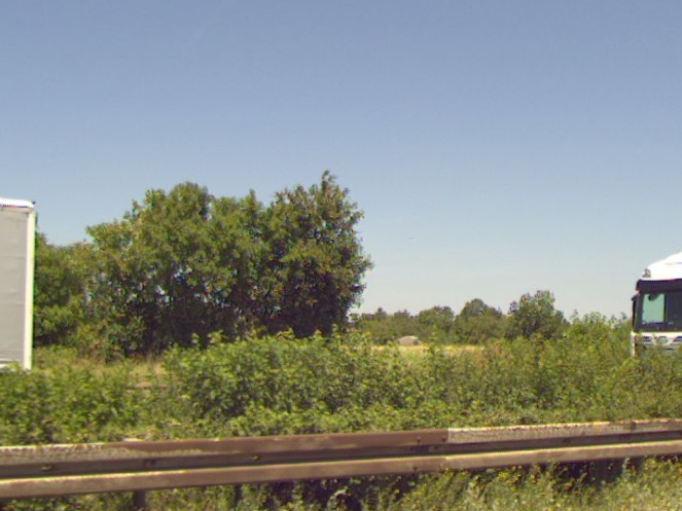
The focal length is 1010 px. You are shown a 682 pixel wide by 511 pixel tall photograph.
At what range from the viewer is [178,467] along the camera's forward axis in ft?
20.8

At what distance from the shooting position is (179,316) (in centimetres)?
5042

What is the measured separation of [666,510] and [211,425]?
3.57m

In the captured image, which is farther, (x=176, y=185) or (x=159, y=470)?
(x=176, y=185)

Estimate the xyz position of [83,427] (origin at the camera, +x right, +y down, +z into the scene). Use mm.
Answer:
(-1758, 1135, 6946)

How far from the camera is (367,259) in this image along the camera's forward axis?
166 feet

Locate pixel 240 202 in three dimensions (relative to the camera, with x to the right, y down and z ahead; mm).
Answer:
(-4942, -2489, 50327)

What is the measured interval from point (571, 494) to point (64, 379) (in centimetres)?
393

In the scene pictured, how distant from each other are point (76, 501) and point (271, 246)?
42800mm

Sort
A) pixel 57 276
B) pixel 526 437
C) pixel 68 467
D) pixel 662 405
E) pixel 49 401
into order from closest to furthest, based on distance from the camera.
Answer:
1. pixel 68 467
2. pixel 49 401
3. pixel 526 437
4. pixel 662 405
5. pixel 57 276

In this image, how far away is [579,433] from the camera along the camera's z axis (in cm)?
804

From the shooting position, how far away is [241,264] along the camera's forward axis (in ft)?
170

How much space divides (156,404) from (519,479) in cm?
281

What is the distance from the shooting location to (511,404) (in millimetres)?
8694

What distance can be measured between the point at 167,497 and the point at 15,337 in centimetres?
1222

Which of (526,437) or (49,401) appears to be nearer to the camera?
(49,401)

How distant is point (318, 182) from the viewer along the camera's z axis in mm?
49715

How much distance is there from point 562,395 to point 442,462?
6.67 ft

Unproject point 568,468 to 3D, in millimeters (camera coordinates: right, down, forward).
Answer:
(2160, 1941, 9456)

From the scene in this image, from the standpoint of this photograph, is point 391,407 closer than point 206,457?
No

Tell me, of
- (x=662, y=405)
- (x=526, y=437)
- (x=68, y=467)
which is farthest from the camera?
(x=662, y=405)

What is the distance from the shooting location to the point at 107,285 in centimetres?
1885

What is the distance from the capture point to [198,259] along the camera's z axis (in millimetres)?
47406
